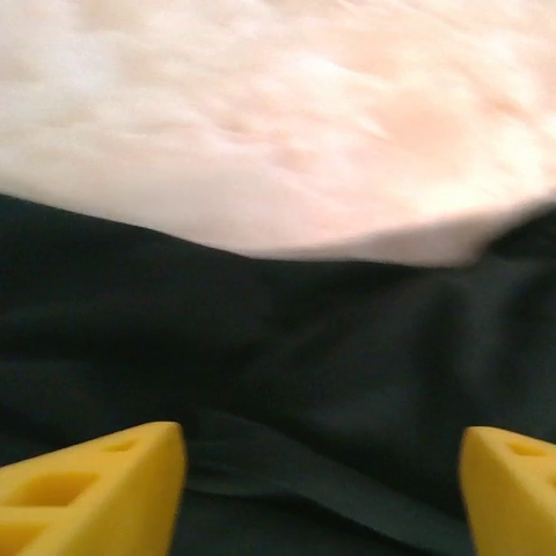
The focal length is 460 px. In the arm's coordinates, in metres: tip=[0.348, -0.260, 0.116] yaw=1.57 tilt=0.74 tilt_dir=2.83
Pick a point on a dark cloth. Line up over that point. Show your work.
Dark cloth: at (324, 385)
Going straight down, the gripper lands at: (272, 427)
Offset right in the image ≈ 0.018 m
Offset up in the image ≈ 0.014 m
Image right, in the arm's axes = (cos(yaw), sin(yaw)) = (cos(1.57), sin(1.57)) = (0.001, 1.000)
Image up, in the arm's axes = (-sin(yaw), cos(yaw)) = (-1.000, 0.001)
Move = offset right × image right + offset up × image up = 0.018 × (0.001, 1.000) + 0.014 × (-1.000, 0.001) = (-0.014, 0.018) m
Goal = tip + move = (0.348, -0.260) + (-0.014, 0.018) = (0.334, -0.242) m
Length of the move = √((-0.014)² + 0.018²) = 0.023 m
Lined up before moving (within 0.02 m)? 0.023 ≥ 0.02, so no
